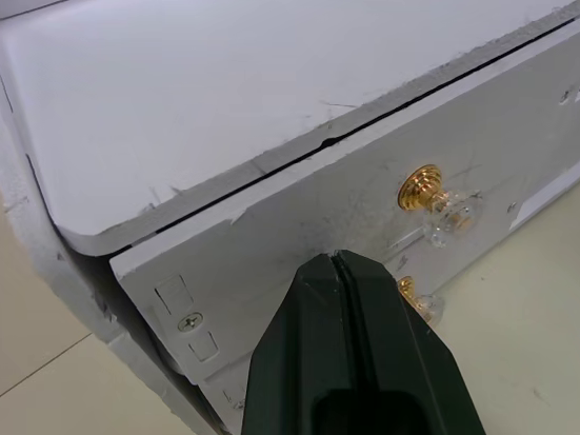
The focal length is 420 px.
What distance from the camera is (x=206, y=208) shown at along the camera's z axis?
2.99 inches

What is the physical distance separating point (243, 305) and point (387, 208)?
0.041 metres

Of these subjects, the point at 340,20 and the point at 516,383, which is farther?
the point at 516,383

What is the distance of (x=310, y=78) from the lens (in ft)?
0.310

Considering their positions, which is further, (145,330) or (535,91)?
(535,91)

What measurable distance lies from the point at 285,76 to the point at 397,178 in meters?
0.035

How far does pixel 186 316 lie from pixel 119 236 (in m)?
0.022

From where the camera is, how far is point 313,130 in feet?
0.266

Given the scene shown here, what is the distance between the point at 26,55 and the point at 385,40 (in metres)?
0.102

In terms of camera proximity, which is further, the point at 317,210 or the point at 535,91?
the point at 535,91

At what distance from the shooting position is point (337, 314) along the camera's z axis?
0.073 meters

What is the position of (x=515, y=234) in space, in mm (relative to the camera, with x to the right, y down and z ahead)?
(112, 8, 201)

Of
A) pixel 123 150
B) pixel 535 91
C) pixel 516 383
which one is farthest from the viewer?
pixel 516 383

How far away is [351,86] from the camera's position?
9.0cm

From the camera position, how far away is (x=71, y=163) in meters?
0.083

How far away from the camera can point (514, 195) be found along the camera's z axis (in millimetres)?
150

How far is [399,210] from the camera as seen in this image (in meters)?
0.104

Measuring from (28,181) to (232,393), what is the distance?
0.247 ft

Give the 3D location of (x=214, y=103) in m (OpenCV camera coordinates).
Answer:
(-0.017, -0.025, 0.092)

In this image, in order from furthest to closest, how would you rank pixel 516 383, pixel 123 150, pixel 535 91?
pixel 516 383 → pixel 535 91 → pixel 123 150

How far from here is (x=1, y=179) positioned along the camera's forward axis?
0.081 meters

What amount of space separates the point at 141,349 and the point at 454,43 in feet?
0.330

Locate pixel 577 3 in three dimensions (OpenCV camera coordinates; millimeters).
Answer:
(79, -59, 111)
